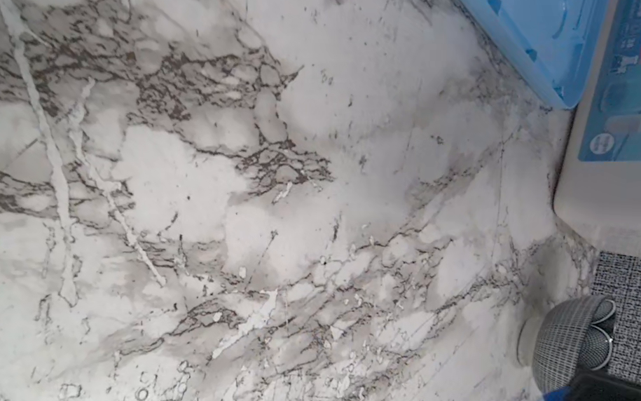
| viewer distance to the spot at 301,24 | 240 mm |
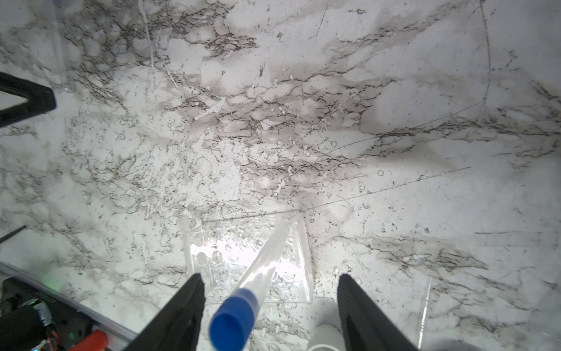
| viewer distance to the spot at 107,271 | 304 mm |
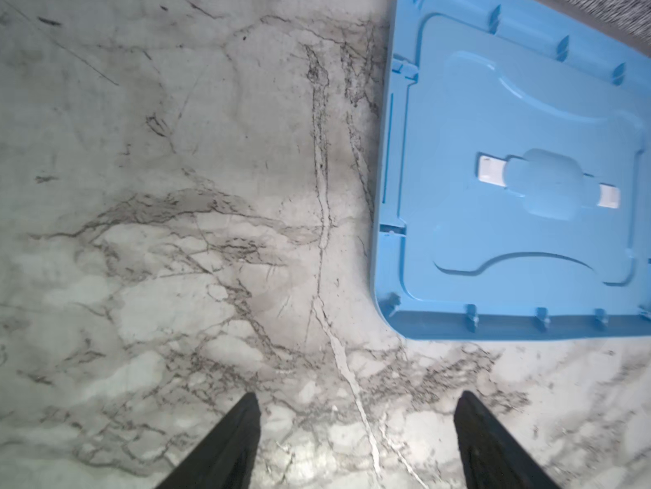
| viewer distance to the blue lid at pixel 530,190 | 216 mm |
